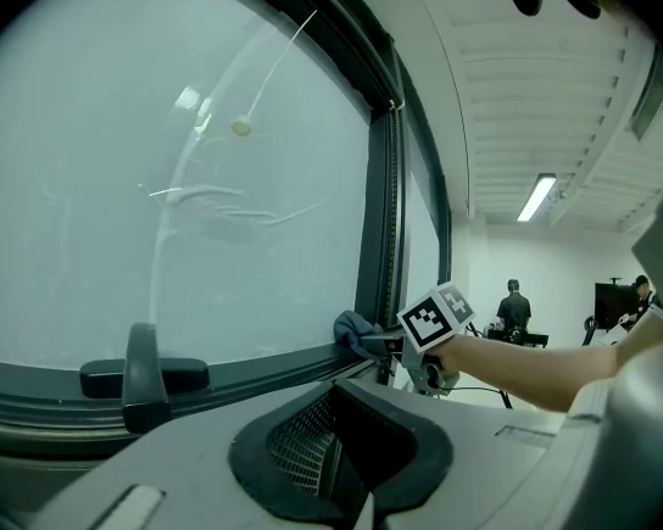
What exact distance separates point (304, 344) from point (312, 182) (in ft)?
0.955

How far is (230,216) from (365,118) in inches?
21.08

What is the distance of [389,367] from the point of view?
396 mm

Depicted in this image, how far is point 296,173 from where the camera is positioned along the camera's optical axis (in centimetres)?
29.2

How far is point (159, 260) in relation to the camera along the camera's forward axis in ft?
0.471

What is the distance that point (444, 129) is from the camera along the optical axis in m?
1.301

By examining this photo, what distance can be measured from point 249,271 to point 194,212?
0.097m

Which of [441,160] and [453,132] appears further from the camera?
[441,160]

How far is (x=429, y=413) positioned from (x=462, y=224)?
2.986 meters

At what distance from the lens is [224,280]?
0.658ft

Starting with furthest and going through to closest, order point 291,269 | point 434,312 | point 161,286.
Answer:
point 291,269 > point 434,312 > point 161,286

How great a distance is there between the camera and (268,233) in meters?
0.252

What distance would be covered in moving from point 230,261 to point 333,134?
0.354 metres

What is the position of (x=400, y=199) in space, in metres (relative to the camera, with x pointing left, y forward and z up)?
(-0.176, 0.449, 0.170)

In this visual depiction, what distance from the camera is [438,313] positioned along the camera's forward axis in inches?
8.12

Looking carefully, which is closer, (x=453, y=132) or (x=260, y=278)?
(x=260, y=278)

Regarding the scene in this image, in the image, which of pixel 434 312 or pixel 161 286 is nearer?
pixel 161 286

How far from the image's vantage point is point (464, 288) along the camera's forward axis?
7.039 ft

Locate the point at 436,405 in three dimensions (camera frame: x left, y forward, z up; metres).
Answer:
(-0.049, 0.063, -0.062)

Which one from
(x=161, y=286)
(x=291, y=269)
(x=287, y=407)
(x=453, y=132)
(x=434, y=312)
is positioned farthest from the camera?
(x=453, y=132)

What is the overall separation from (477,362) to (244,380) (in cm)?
28.8

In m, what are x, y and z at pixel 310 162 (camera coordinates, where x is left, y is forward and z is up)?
(0.038, 0.317, 0.189)

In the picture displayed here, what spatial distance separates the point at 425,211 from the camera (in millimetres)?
1198
